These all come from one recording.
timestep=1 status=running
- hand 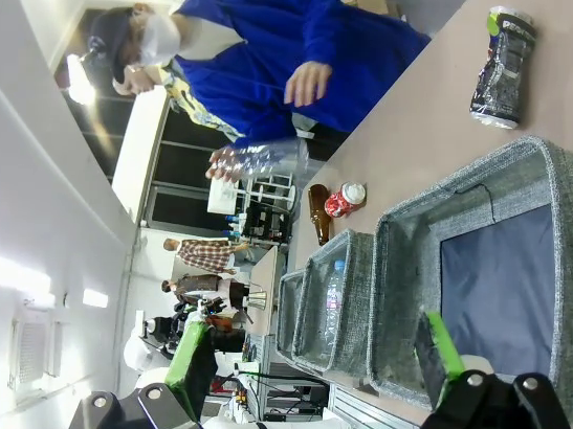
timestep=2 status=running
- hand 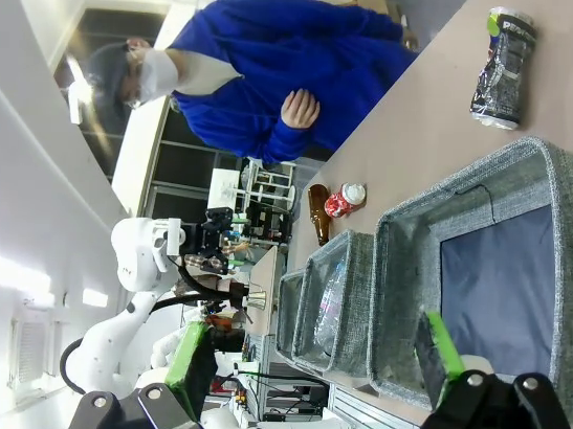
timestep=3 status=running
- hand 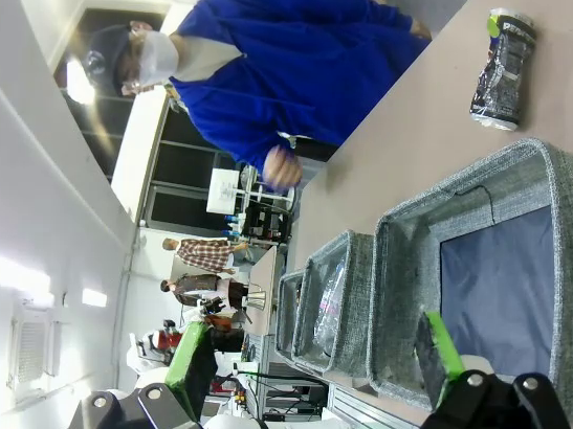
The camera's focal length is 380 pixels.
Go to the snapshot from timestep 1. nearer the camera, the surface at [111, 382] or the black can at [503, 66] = the black can at [503, 66]
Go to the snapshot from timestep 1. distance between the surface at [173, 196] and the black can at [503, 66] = 5.13 m
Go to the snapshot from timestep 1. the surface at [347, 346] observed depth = 0.50 m
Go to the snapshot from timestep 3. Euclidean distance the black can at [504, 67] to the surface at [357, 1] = 0.65 m
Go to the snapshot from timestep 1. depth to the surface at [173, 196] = 5.13 m
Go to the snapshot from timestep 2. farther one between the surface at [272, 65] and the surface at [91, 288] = the surface at [91, 288]
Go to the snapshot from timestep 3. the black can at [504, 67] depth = 0.33 m
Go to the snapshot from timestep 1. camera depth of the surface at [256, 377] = 2.14 m
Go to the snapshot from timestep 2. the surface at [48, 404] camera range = 2.57 m
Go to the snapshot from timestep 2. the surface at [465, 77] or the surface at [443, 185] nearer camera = the surface at [443, 185]
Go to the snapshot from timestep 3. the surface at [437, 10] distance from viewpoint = 1.94 m
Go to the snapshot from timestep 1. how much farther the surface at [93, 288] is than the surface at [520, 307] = 3.67 m
